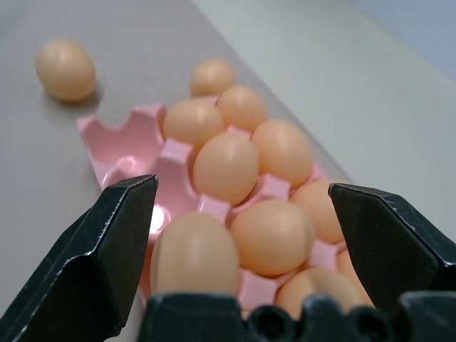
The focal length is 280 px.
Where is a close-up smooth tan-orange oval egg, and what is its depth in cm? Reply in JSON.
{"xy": [226, 163], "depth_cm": 16.7}
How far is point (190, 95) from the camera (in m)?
0.28
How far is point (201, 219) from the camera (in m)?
0.13
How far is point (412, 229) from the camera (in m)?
0.06
